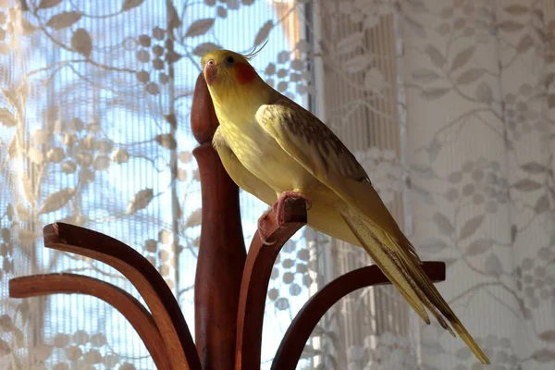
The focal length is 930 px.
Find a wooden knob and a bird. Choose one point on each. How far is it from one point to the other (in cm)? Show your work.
Wooden knob: at (203, 113), depth ≈ 70.4 cm
Bird: at (314, 177), depth ≈ 66.0 cm
Offset across the image ≈ 9.6 cm
Depth offset = 70.4 - 66.0 = 4.4 cm
Straight-line distance = √(offset across the image² + depth offset²) = √(9.6² + 4.4²) = 10.6 cm
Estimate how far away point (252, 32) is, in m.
0.933
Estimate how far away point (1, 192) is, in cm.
84.2
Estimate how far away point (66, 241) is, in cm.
58.5
